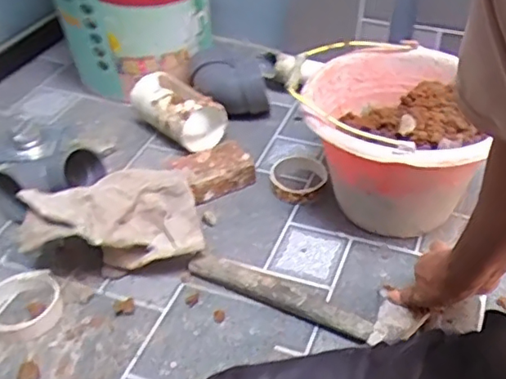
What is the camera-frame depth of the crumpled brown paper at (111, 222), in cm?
79.5
